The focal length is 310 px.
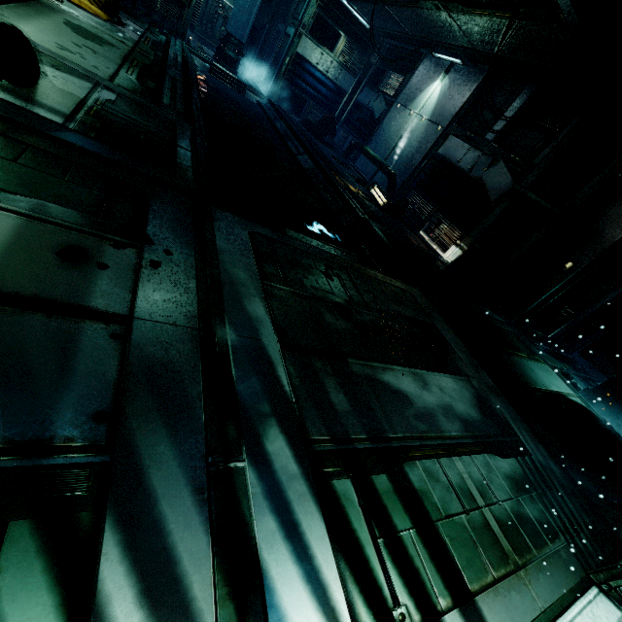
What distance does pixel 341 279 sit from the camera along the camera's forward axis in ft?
11.8

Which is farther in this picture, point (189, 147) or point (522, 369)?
point (522, 369)

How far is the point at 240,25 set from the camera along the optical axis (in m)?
13.3

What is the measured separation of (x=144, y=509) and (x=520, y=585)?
2.15 meters

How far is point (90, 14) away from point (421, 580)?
1064cm

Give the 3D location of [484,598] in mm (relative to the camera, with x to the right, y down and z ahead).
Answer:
(910, 1506, 1631)

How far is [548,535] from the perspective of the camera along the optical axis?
231 centimetres

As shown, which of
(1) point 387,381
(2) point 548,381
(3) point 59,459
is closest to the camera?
(3) point 59,459

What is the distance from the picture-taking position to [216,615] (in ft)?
3.38

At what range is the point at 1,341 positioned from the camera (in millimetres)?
1247

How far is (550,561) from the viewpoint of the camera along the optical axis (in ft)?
6.94

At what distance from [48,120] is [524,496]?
196 inches

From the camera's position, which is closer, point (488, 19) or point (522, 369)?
point (522, 369)

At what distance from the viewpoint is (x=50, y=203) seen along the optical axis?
1.93 metres

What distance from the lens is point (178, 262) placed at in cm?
221

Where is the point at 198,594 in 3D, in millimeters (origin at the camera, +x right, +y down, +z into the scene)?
(-377, 951, 1044)

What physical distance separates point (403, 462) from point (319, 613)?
1012 mm

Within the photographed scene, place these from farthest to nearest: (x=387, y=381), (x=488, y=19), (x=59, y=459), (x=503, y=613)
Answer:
(x=488, y=19), (x=387, y=381), (x=503, y=613), (x=59, y=459)

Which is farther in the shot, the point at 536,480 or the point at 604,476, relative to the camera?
the point at 604,476

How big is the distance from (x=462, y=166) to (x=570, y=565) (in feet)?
30.8

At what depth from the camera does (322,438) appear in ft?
5.84

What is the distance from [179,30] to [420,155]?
10.0 metres

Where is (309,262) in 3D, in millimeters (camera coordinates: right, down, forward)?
(-16, -532, 3438)
